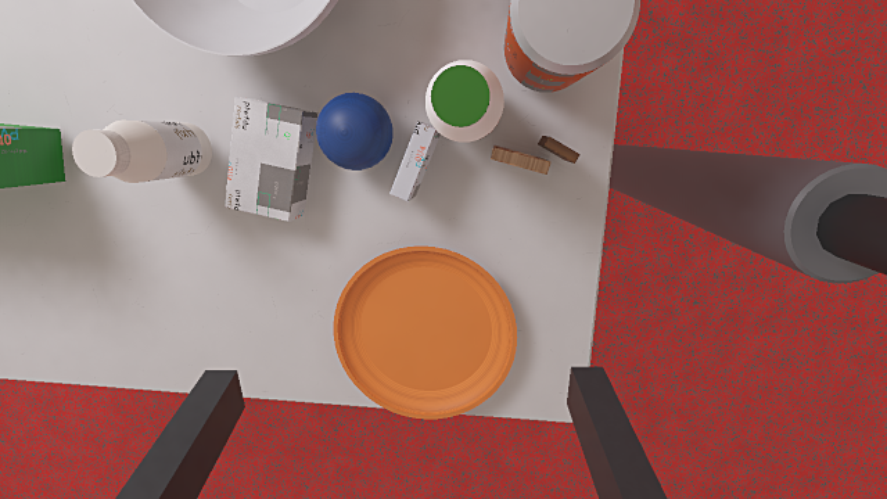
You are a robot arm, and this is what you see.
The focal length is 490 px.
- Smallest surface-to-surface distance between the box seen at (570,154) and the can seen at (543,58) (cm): 3.2
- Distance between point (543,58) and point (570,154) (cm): 9.3
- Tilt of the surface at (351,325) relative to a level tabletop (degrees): 26
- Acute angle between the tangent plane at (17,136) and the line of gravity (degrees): 0
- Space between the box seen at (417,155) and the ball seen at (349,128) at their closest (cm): 1.4
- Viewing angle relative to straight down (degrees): 14
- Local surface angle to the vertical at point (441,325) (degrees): 90
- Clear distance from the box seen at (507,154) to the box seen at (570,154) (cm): 0.7
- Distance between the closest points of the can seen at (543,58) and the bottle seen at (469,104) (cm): 1.7
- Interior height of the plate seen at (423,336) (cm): 1.2
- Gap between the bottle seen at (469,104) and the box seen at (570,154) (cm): 3.5
